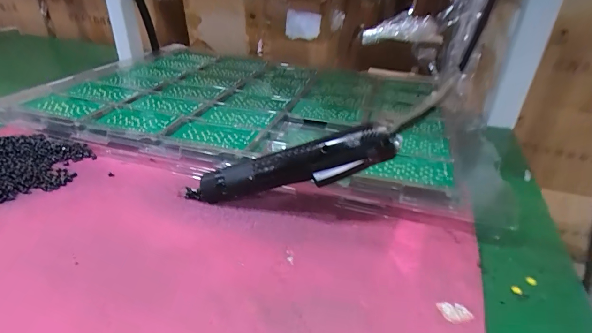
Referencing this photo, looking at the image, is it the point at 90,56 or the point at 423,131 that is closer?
the point at 423,131

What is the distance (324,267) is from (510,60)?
41.6cm

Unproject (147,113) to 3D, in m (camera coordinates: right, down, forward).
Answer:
(-0.208, -0.075, 0.489)

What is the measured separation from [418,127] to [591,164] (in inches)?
35.07

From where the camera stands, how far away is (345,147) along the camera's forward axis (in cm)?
31.6

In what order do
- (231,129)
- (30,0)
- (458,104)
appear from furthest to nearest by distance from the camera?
(30,0), (458,104), (231,129)

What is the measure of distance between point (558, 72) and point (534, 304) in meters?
0.99

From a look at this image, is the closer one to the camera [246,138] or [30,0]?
[246,138]

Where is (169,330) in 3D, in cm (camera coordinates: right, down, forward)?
(-8.8, 11.4, 24.1)

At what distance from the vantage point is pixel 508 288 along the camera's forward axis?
28.9 centimetres

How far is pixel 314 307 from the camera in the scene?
0.26 meters

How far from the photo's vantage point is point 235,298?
10.34 inches

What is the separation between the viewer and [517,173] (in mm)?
434

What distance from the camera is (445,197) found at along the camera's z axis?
34.8 centimetres

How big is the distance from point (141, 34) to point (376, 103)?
1.823 feet

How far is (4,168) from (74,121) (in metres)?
0.10

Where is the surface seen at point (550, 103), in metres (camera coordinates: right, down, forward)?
(0.775, -0.192, 1.060)

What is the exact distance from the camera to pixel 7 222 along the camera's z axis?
0.33m

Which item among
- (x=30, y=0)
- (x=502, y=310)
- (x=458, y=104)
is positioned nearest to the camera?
(x=502, y=310)

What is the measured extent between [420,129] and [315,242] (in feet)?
0.83

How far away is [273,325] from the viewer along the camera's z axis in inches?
9.67

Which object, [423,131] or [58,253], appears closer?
[58,253]

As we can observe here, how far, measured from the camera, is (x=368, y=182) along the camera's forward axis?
0.37 metres
